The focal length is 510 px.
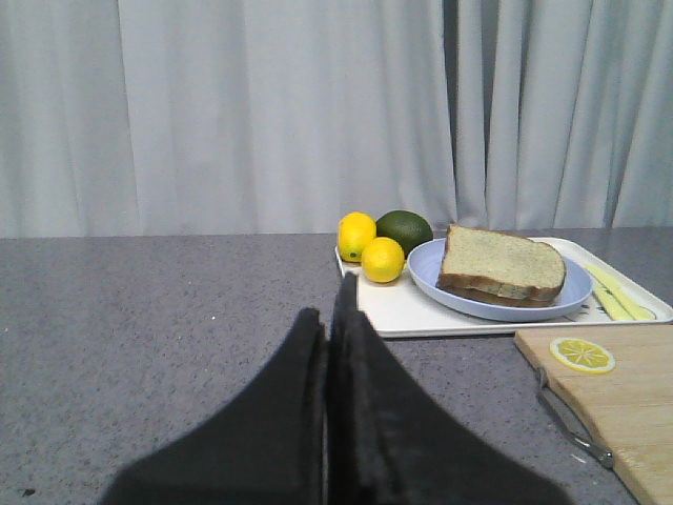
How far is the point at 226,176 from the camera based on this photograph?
32.69 inches

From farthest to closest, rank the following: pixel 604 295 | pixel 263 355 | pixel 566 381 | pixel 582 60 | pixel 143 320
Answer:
pixel 582 60 → pixel 604 295 → pixel 143 320 → pixel 263 355 → pixel 566 381

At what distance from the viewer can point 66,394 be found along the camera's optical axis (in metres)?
0.47

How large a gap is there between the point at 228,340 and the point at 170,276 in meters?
0.19

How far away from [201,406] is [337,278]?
29.3 cm

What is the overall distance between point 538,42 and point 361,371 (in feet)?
2.80

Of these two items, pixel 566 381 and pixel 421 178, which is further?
pixel 421 178

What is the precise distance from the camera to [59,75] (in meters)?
0.74

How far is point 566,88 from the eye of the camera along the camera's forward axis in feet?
2.77

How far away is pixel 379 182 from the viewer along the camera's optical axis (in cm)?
86.8

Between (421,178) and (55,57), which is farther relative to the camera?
(421,178)

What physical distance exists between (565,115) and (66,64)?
771 mm

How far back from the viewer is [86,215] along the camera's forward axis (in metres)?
0.81

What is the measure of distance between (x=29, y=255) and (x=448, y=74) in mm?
686

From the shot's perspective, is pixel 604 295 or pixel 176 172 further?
pixel 176 172

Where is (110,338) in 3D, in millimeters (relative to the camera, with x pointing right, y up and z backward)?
(-241, -116, -554)

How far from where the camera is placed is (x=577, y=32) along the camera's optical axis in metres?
0.81

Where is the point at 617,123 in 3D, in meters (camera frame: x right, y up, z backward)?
(0.478, 0.180, -0.888)

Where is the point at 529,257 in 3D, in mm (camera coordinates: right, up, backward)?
(237, -35, -640)

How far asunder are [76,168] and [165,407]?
1.584 ft

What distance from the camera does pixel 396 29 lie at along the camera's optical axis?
0.78 metres

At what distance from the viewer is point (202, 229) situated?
852mm

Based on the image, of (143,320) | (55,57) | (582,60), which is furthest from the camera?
(582,60)
